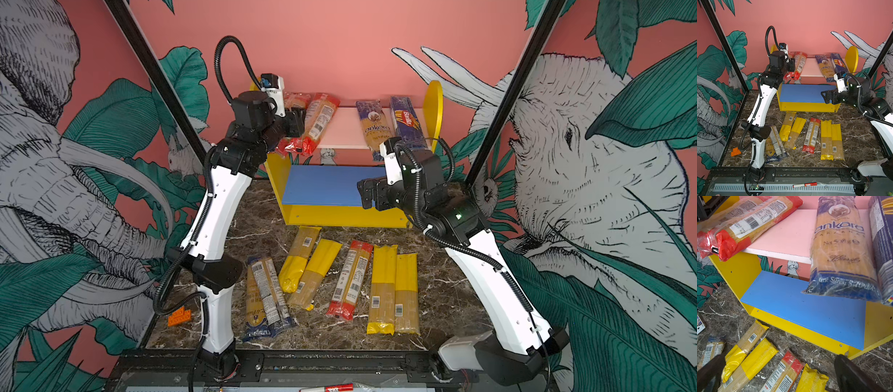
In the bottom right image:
Pixel (846, 362) lies at roughly 0.085 m from the camera.
From the lens, the playing card at (697, 324) is about 0.527 m away.
How much farther pixel (826, 379) is than pixel (718, 359) from the camera: 0.333 m.
From the viewpoint, pixel (891, 342) is farther than pixel (724, 269) by approximately 0.160 m.
Of pixel (799, 270) and pixel (760, 250), the one farther from the camera is pixel (799, 270).
